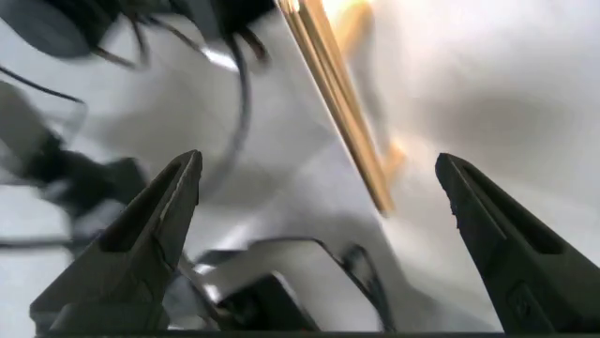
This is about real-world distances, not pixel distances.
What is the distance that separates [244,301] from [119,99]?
0.58 m

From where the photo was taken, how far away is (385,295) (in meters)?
0.69

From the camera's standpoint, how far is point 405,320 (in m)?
0.65

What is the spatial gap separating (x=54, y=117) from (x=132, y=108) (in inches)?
6.42

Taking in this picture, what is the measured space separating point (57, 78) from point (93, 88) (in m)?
0.07

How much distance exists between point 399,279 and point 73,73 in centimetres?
86.4

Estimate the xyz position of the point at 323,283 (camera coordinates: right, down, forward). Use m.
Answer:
(0.061, 0.282, 0.758)

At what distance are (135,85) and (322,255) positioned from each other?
633 millimetres

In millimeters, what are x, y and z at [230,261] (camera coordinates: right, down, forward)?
(-192, 260, 860)

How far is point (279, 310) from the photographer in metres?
0.73

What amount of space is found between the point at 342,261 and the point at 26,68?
81.2cm

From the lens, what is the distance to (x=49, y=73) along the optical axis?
66.1 cm

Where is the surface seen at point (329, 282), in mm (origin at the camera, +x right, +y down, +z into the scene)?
(74, 278, 752)

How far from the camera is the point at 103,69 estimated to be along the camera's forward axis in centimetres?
71.0

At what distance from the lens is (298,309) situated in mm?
731

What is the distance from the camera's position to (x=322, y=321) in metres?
0.71

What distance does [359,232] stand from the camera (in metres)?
0.77

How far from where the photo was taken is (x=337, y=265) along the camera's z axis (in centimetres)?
76.1
